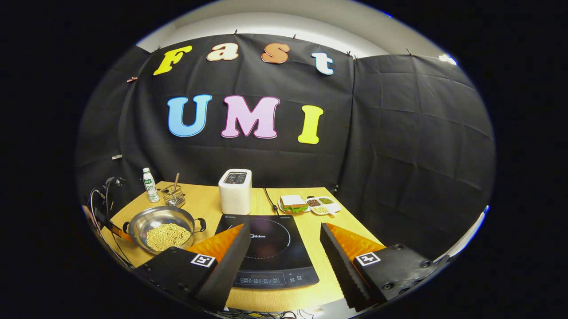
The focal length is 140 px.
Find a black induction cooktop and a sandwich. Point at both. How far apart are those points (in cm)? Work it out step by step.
Black induction cooktop: at (277, 267), depth ≈ 25.6 cm
Sandwich: at (293, 203), depth ≈ 61.7 cm
Gap in the image plane ≈ 9.8 cm
Depth gap = 61.7 - 25.6 = 36.1 cm
Straight-line distance = sqrt(gap in the image plane^2 + depth gap^2) = sqrt(9.8^2 + 36.1^2) = 37.4 cm
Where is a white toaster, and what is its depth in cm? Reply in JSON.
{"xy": [235, 182], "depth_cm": 56.1}
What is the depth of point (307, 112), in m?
0.947
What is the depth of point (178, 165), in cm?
80.8
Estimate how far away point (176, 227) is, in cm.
36.1
